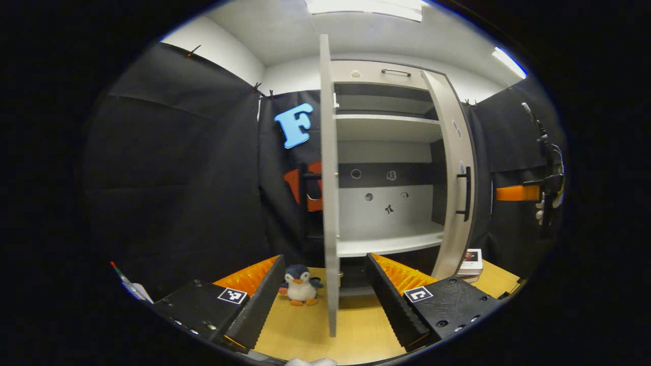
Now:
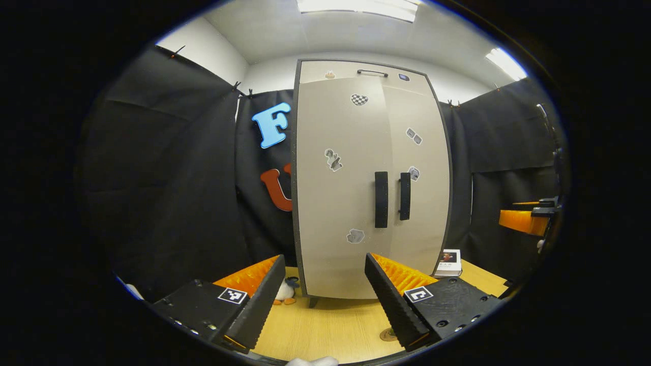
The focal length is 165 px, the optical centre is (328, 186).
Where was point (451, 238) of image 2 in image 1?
[472, 237]
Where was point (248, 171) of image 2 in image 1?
[272, 171]
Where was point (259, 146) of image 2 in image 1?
[282, 146]
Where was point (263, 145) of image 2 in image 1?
[287, 145]
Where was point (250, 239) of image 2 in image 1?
[273, 239]
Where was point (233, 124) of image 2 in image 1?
[255, 124]
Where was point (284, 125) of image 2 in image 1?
[307, 125]
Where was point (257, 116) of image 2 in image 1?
[279, 116]
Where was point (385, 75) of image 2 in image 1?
[408, 75]
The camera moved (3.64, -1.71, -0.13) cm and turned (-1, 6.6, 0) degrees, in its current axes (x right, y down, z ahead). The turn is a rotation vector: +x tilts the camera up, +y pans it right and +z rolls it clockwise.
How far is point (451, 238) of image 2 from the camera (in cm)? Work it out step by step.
In image 1: (472, 237)
Lens distortion: too large to triangulate
Estimated depth ≈ 96.1 cm
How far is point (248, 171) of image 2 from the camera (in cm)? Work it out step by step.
In image 1: (272, 171)
Lens distortion: too large to triangulate
Estimated depth ≈ 101.6 cm
